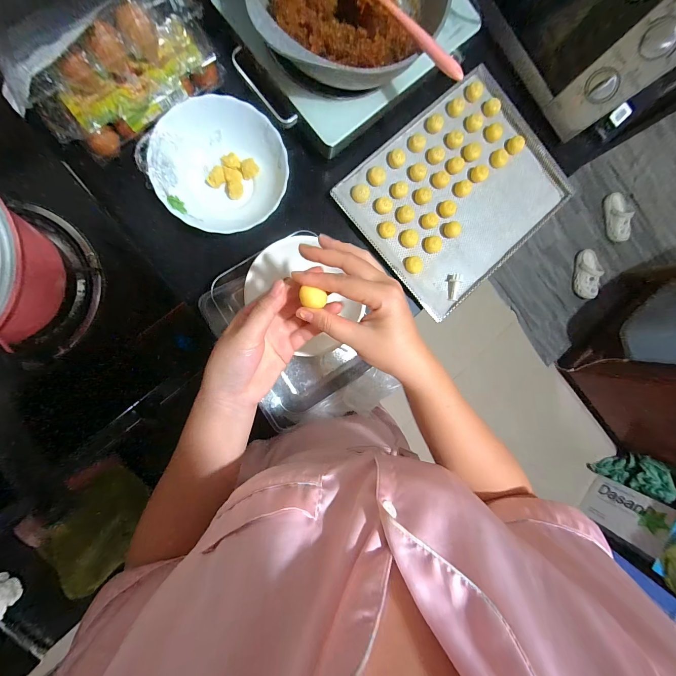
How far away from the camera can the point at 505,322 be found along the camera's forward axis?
1600 millimetres

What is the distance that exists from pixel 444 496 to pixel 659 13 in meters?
0.69

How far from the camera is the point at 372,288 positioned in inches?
9.61

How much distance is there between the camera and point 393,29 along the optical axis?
44.1 centimetres

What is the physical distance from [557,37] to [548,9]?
0.04m

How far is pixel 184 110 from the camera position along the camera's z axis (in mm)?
429

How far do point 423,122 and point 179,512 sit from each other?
27.53 inches

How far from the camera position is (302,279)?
0.25 meters

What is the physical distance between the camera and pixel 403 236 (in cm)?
53.5

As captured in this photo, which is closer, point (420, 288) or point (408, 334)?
point (408, 334)

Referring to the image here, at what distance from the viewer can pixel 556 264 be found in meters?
1.56

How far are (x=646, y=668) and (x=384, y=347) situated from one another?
0.22 meters

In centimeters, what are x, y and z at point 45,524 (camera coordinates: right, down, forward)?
(-44.3, 28.3, 44.4)

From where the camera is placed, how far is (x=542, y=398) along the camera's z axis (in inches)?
62.87

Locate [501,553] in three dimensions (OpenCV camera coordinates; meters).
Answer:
(0.109, 0.143, 0.195)

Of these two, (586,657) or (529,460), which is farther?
(529,460)

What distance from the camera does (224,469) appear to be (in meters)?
0.28

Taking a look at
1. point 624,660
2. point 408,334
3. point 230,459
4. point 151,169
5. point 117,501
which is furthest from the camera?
point 117,501

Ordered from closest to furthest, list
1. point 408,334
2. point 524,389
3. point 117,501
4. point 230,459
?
point 408,334 → point 230,459 → point 117,501 → point 524,389

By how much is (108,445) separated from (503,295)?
1.71 meters

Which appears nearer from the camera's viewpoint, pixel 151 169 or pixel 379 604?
pixel 379 604

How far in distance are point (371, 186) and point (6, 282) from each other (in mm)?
497

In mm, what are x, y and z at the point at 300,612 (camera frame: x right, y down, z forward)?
(-22, 158, 168)
